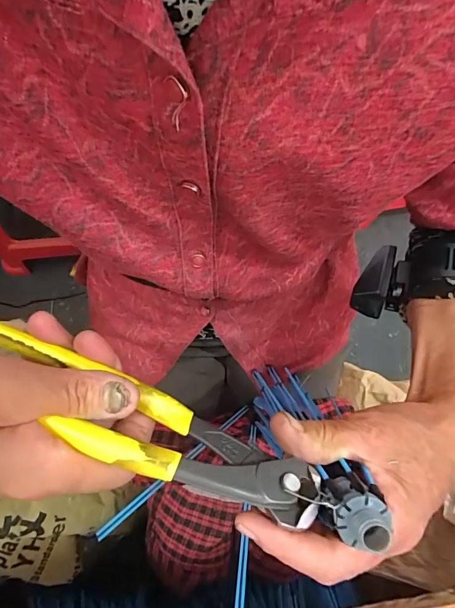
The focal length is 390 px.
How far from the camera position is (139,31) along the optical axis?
138 mm

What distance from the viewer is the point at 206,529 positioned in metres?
0.483

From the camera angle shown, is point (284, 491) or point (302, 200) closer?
point (284, 491)

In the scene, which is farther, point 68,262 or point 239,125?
point 68,262

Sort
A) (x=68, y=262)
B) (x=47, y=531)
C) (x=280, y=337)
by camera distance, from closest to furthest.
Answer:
(x=280, y=337) < (x=47, y=531) < (x=68, y=262)

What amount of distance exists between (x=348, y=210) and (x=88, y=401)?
0.647 feet

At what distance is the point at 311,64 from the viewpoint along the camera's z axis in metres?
0.175

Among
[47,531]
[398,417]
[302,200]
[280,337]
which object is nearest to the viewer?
[398,417]

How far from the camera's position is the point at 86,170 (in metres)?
0.220

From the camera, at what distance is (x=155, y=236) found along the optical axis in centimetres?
28.8

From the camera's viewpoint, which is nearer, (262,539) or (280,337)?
(262,539)

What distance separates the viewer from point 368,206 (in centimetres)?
26.1

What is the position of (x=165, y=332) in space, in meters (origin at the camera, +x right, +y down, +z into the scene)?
(-0.077, 0.037, 0.470)

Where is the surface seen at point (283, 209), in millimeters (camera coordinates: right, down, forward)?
(35, -60, 264)

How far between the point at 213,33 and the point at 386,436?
200 millimetres

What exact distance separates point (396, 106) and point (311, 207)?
0.263 feet

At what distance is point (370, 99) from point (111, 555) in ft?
3.150

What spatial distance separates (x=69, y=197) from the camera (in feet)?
0.791

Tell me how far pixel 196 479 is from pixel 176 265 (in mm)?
174

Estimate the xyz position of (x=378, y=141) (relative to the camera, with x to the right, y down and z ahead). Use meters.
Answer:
(0.075, -0.081, 0.212)

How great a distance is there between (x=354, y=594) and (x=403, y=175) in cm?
86.4

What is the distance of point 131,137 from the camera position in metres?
0.199

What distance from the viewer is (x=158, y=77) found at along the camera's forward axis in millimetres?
168
